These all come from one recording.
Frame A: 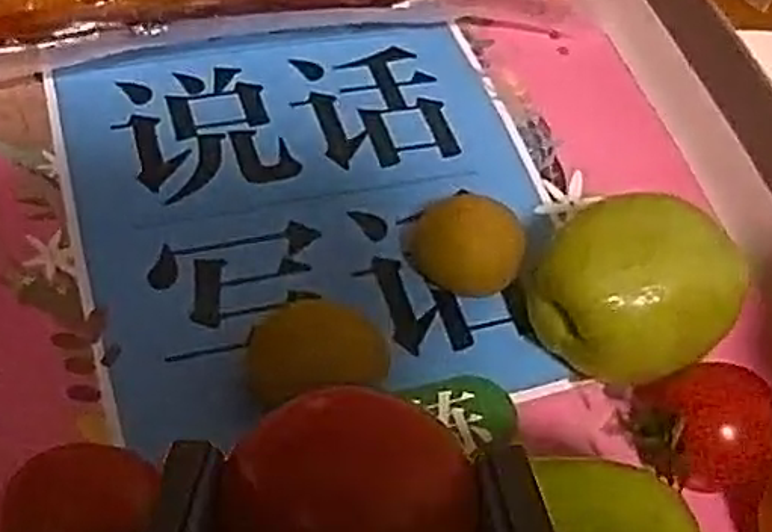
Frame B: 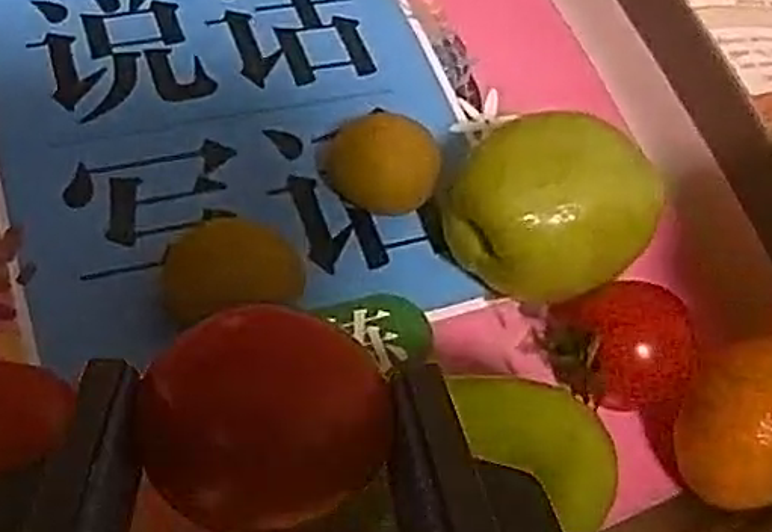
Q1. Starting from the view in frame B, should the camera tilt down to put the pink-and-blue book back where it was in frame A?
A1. no

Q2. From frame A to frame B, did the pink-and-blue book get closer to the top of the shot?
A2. yes

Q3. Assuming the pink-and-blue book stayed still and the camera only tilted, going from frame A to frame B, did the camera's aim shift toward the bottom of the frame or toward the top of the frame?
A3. toward the bottom of the frame

